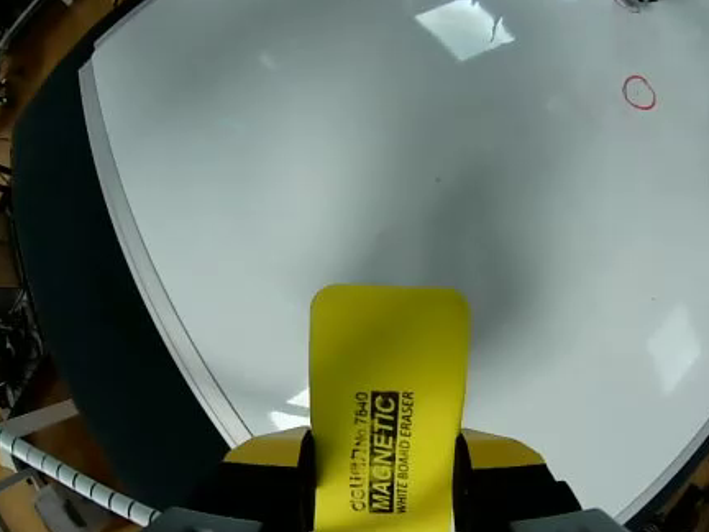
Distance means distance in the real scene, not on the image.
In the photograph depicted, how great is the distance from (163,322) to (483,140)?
0.21 m

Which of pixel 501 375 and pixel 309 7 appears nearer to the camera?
pixel 501 375

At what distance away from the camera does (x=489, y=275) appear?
6.58 inches

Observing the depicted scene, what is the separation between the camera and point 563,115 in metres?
0.17

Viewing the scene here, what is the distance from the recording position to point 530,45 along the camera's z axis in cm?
17.5

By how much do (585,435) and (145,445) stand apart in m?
0.28

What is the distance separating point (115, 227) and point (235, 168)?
3.73 inches

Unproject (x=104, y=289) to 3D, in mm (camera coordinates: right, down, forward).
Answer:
(-167, 13, 186)

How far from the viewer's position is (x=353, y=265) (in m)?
0.17

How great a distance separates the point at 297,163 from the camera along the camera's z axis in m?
0.18

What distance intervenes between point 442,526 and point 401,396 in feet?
0.16

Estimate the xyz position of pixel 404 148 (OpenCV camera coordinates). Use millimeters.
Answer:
(26, -63, 176)

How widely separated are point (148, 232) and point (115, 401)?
0.380 feet

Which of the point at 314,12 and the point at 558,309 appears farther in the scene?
the point at 314,12

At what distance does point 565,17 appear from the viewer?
0.575 ft

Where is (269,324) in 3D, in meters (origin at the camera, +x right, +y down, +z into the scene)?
(-0.044, 0.030, 0.175)

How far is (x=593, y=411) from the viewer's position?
155 millimetres

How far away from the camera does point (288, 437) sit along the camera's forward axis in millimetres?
90

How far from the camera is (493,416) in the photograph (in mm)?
161

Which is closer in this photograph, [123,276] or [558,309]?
[558,309]

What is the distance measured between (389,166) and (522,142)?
0.08 m
